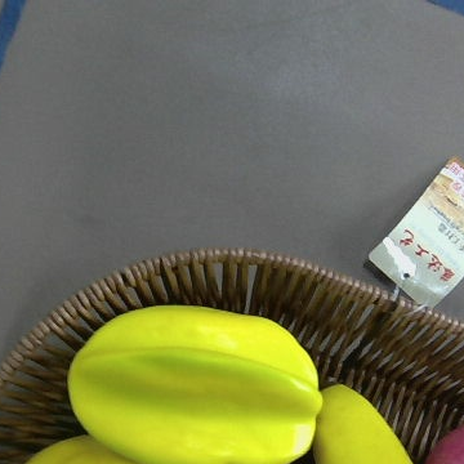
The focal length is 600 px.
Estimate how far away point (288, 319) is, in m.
0.276
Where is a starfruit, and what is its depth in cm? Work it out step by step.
Position in the image: (197, 392)
Edge pixels: (70, 370), (317, 411)
Span in pixels = sqrt((317 - 70)^2 + (411 - 370)^2) = 250 px
Real span ≈ 9.9 cm
Distance from the camera = focal length * real span / span in pixels = 600 * 9.9 / 250 = 23.8 cm
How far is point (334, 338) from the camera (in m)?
0.278
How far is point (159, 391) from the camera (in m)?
0.226
